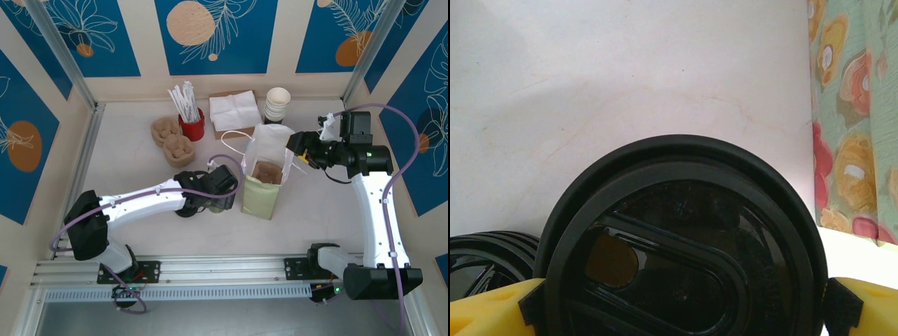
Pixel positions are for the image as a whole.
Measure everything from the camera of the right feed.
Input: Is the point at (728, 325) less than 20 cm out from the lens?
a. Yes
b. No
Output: a.
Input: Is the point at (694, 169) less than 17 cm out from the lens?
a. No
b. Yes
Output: b.
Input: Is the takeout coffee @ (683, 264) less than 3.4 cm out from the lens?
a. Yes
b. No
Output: b.
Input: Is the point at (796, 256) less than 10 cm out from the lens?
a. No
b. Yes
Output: b.
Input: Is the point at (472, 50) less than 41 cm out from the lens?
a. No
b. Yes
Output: b.
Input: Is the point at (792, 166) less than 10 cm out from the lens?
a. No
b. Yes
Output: a.
